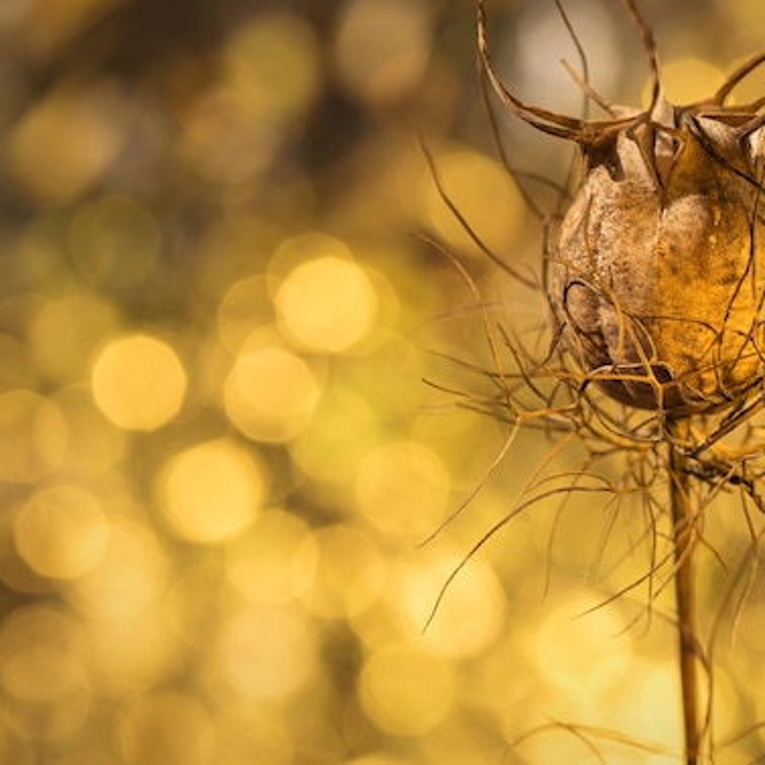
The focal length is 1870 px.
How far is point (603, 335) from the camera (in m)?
0.158
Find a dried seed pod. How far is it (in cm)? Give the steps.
Pixel: (678, 260)
Edges: (674, 410), (682, 110)
Size in pixels = √((682 - 674)² + (410 - 110)²) = 300 px
Actual size ≈ 2.5 cm
Depth = focal length · actual size / size in pixels = 1870 · 2.5 / 300 = 15.6 cm
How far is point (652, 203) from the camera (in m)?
0.155
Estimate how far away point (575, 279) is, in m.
0.158
